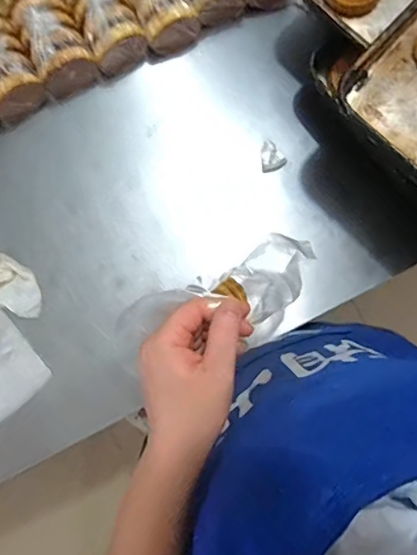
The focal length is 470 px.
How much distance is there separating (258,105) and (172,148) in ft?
0.45

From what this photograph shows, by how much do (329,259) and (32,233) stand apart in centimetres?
41.3

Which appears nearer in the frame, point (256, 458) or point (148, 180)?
point (256, 458)

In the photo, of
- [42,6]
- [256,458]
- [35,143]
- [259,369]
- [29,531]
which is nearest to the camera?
[256,458]

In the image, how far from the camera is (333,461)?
0.830 ft

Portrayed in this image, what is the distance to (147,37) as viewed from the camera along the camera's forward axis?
605 millimetres

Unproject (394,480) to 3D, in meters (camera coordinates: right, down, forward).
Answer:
(0.082, 0.089, 0.222)

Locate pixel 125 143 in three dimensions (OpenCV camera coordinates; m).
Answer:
(-0.118, -0.192, 0.650)

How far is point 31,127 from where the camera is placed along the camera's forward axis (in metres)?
0.66

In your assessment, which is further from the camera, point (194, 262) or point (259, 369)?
point (194, 262)

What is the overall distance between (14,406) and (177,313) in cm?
36.3

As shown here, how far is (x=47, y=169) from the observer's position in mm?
656

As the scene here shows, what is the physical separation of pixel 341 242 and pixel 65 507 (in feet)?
5.28

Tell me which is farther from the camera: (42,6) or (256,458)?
(42,6)

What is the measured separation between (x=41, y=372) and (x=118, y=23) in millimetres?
466

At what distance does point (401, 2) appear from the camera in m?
0.58

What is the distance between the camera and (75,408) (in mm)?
609

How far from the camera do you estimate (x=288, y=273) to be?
54.5 centimetres

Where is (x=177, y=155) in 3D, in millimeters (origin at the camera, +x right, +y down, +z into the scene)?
(-45, -175, 654)

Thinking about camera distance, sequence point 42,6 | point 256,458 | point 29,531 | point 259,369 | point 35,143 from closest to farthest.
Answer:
1. point 256,458
2. point 259,369
3. point 42,6
4. point 35,143
5. point 29,531

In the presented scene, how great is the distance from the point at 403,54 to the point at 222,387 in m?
0.45

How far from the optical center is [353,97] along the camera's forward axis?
53.2cm

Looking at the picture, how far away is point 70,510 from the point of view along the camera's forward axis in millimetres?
1790
